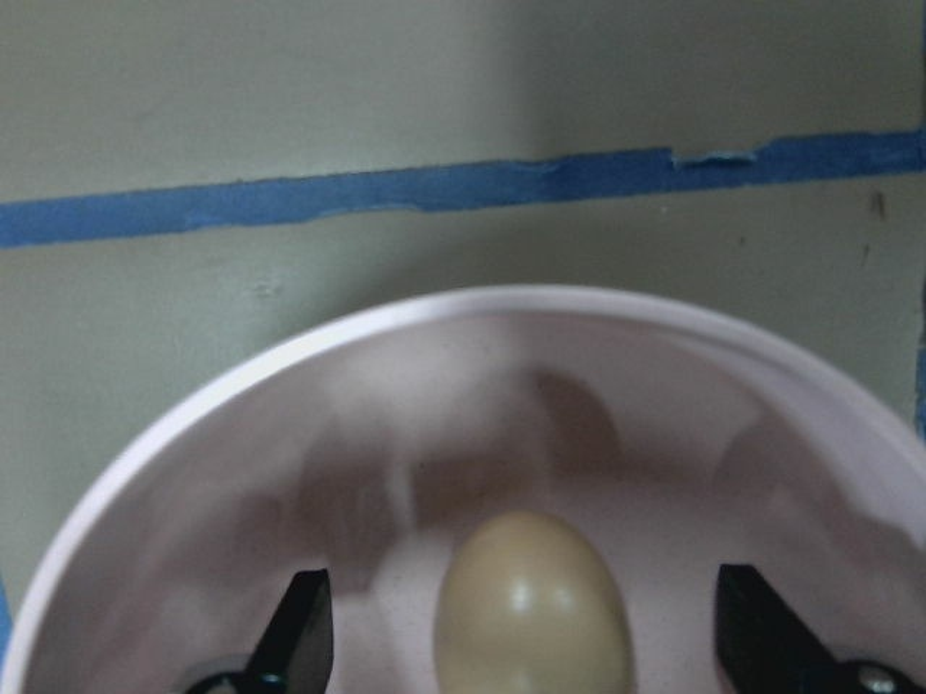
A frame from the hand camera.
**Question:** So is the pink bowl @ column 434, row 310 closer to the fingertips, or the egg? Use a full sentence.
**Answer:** Measured against the pink bowl and the egg, the gripper tips sit closer to the egg.

